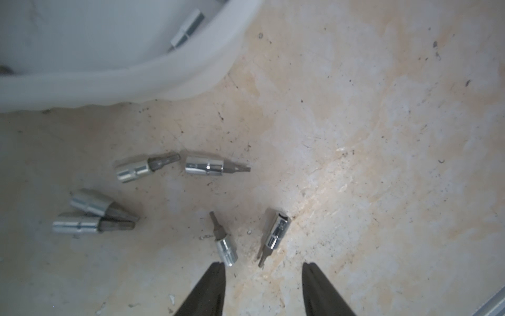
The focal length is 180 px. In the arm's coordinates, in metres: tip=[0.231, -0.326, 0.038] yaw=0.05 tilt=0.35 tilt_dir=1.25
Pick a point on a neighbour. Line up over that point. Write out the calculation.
Neighbour: at (226, 246)
Where the gripper would land: (251, 238)
Offset right in the image ~ -0.016 m
Offset up in the image ~ -0.001 m
Image right, in the arm's axes = (cos(yaw), sin(yaw)) = (cos(0.05), sin(0.05)) = (0.999, 0.050)
Image up, in the arm's axes = (-sin(yaw), cos(yaw)) = (-0.050, 0.999)
Move = offset right * image right + offset up * image up = -0.016 * (0.999, 0.050) + (-0.001) * (-0.050, 0.999) = (-0.016, -0.002) m
Target = tip + move = (0.231, -0.326) + (-0.016, -0.002) = (0.215, -0.328) m
Distance to move = sqrt((-0.016)**2 + (-0.002)**2) = 0.016 m
Lined up already (within 0.02 m)? 0.016 < 0.02, so yes
